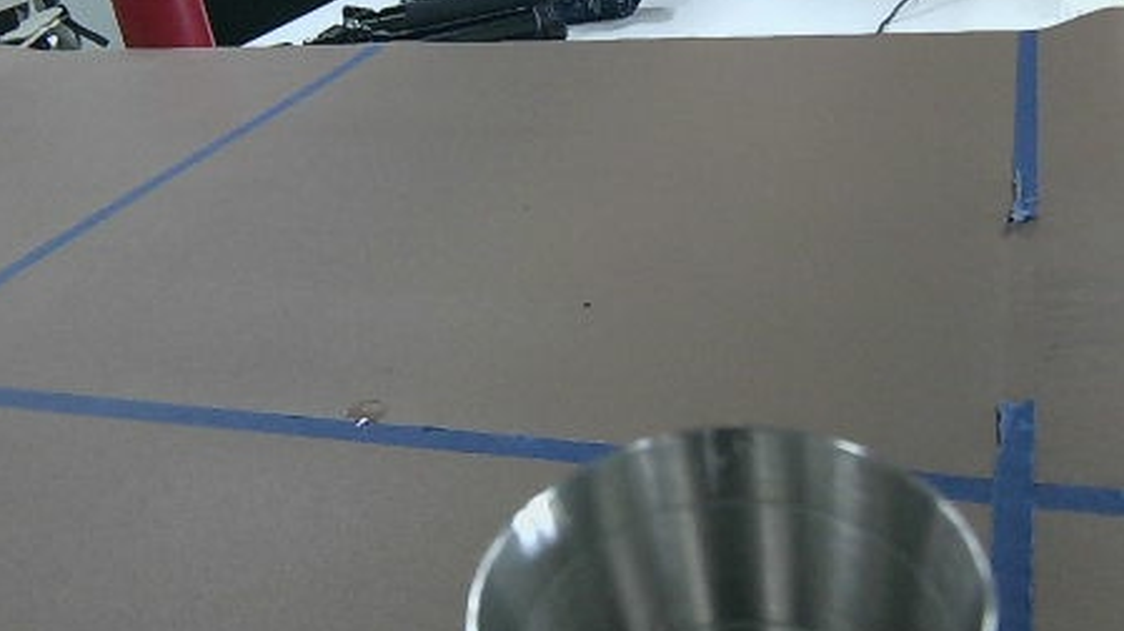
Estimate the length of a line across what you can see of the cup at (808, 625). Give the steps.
Real span ≈ 4.9 cm
Edge pixels: (466, 625), (995, 625)
Span in the image = 995 - 466 = 529 px
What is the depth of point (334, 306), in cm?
43.2
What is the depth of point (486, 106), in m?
0.624
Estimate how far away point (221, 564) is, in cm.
30.4
